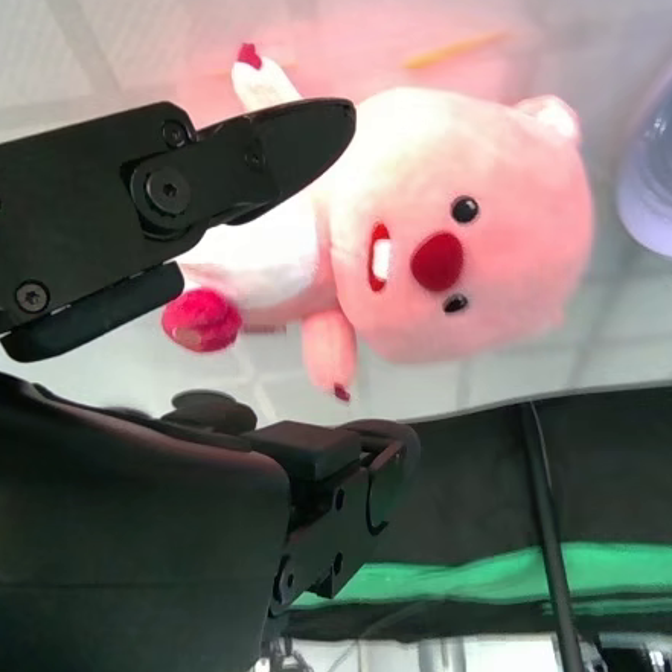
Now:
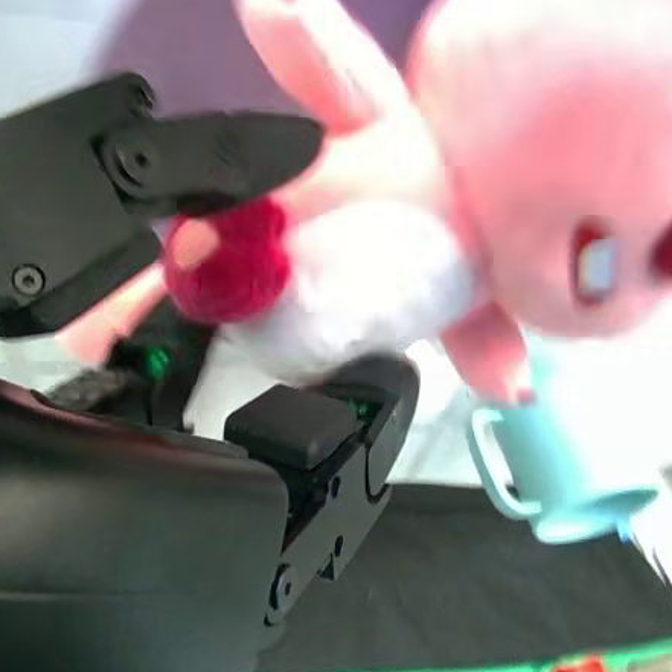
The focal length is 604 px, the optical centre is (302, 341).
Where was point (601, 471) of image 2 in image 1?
out of view
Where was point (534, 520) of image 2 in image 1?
out of view
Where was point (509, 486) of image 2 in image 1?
out of view
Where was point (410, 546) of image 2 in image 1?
out of view
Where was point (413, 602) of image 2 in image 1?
out of view
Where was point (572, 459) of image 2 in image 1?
out of view
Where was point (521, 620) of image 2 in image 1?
out of view
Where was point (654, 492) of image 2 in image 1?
out of view
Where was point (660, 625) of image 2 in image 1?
out of view
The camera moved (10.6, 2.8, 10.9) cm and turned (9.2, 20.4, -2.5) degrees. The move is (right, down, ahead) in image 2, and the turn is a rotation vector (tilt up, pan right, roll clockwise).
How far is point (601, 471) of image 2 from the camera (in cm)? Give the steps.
Same point in image 1: out of view, so can't triangulate
Estimated depth ≈ 34.0 cm
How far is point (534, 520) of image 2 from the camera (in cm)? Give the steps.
Same point in image 1: out of view, so can't triangulate
Estimated depth ≈ 35.7 cm
